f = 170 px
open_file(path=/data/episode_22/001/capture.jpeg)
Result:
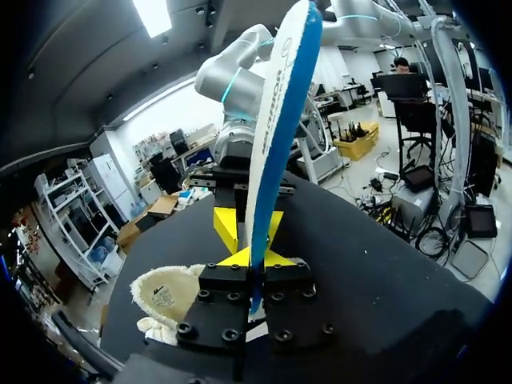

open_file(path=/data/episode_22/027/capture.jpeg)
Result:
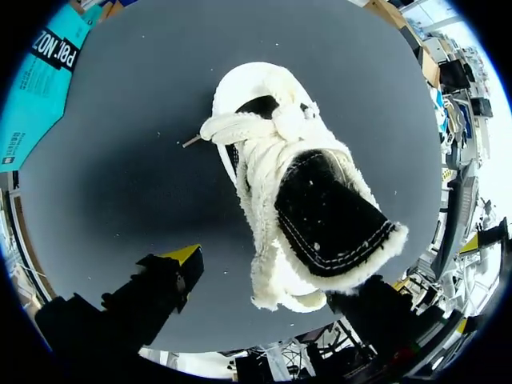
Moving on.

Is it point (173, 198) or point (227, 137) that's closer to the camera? point (227, 137)
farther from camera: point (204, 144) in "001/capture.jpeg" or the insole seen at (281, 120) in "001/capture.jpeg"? point (204, 144) in "001/capture.jpeg"
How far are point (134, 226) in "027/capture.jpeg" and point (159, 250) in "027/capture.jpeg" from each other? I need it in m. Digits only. 0.04
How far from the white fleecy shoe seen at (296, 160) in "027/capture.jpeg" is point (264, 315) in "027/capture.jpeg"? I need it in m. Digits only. 0.23
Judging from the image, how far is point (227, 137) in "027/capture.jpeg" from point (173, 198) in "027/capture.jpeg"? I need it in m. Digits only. 0.10
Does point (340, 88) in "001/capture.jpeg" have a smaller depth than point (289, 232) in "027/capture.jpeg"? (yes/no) No
